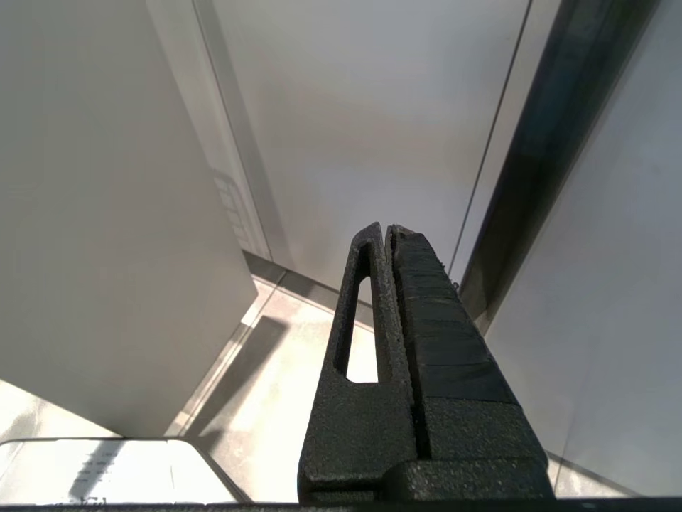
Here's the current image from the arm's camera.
> Can you tell how far the point at column 623, row 52 is from the camera, in cm? No need to be exact.
24 centimeters or so.
> Could you estimate how far the floor at column 266, row 398 is from the camera, in cm? No need to be exact.
Approximately 75 centimeters.
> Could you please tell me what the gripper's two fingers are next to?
Each other, side by side
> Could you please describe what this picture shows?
A black two-fingered gripper points toward smooth grey panels that stand over a pale, sunlit floor.
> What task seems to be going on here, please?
The gripper seems to be moving near some grey panels, but the exact task isn't clear.
> Estimate the distance from the camera to the point at column 125, row 450. Measure in cm. No need to be exact.
I'd say 53 centimeters.
